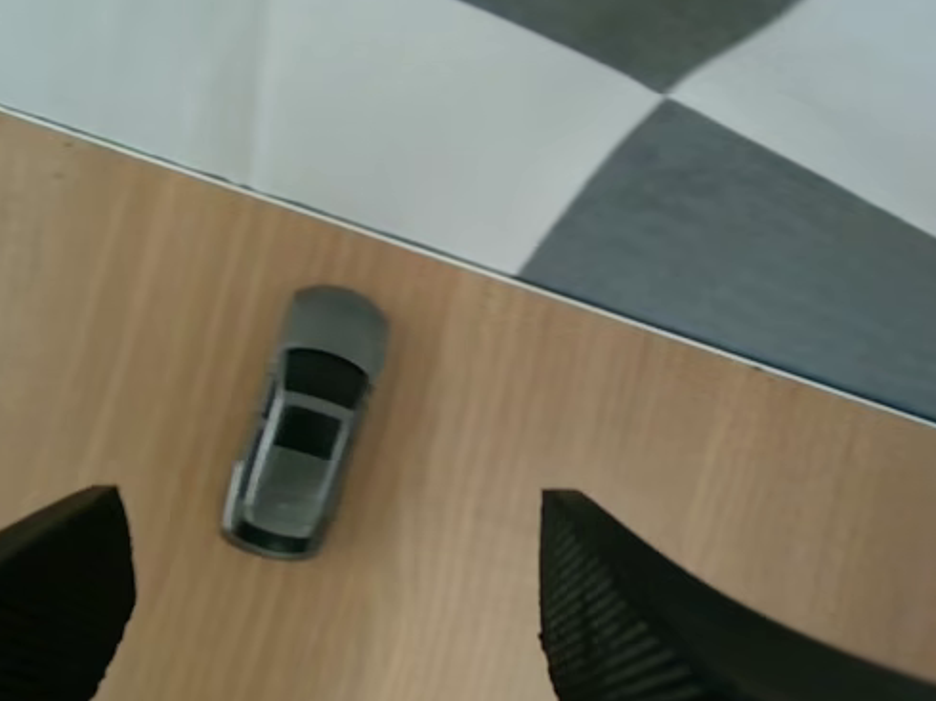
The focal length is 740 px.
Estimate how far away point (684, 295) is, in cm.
19.8
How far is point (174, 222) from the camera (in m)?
0.193
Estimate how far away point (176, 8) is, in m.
0.149
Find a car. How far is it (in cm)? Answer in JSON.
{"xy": [285, 489], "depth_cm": 17.0}
